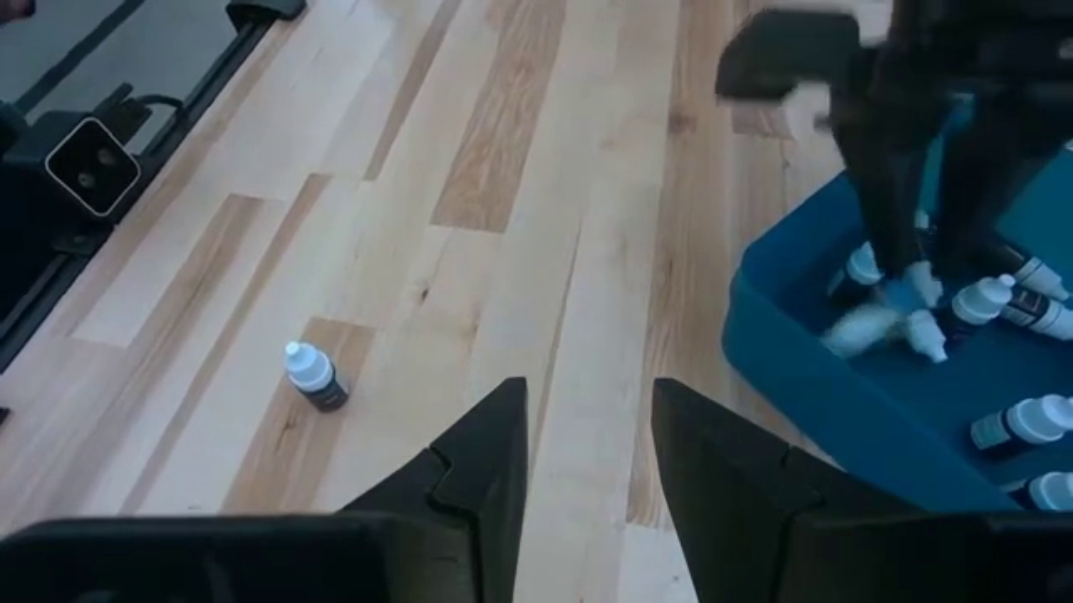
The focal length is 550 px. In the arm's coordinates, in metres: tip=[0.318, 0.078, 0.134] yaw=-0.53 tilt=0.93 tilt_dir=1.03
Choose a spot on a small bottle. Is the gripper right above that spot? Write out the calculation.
Small bottle: pixel (311, 369)
Where the gripper would land: (555, 535)
Gap right in the image ~ -0.108 m
Gap up in the image ~ 0.061 m
Image right, in the arm's axes = (cos(yaw), sin(yaw)) = (cos(-0.53), sin(-0.53)) = (0.863, -0.506)
Image up, in the arm's axes = (-sin(yaw), cos(yaw)) = (0.506, 0.863)
Move = gap right * image right + gap up * image up = -0.108 * (0.863, -0.506) + 0.061 * (0.506, 0.863) = (-0.062, 0.107) m
Goal = tip + move = (0.318, 0.078) + (-0.062, 0.107) = (0.256, 0.185) m
Distance to move = sqrt((-0.062)**2 + 0.107**2) = 0.124 m
Lined up (within 0.02 m)? 0.124 >= 0.02, so no
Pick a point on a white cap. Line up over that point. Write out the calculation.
White cap: pixel (981, 300)
Where the gripper would land: (555, 535)
Gap right in the image ~ 0.196 m
Gap up in the image ~ 0.094 m
Image right, in the arm's axes = (cos(yaw), sin(yaw)) = (cos(-0.53), sin(-0.53)) = (0.863, -0.506)
Image up, in the arm's axes = (-sin(yaw), cos(yaw)) = (0.506, 0.863)
Move = gap right * image right + gap up * image up = 0.196 * (0.863, -0.506) + 0.094 * (0.506, 0.863) = (0.217, -0.018) m
Goal = tip + move = (0.318, 0.078) + (0.217, -0.018) = (0.535, 0.060) m
Distance to move = sqrt(0.217**2 + (-0.018)**2) = 0.218 m
Lined up before moving (within 0.02 m)? 0.218 >= 0.02, so no
